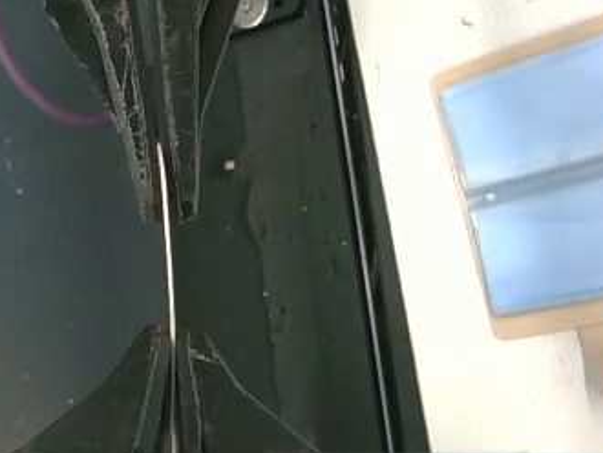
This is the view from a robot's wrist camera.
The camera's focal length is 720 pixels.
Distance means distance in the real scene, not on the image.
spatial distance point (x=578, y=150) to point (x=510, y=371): 126 mm
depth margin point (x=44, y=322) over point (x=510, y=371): 118 mm
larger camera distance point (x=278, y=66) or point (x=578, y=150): Point (x=278, y=66)
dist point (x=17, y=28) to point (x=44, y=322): 244 mm
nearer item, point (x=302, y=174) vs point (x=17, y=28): Point (x=302, y=174)
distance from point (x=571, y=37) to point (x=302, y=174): 169 mm
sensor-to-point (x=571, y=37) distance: 423 mm
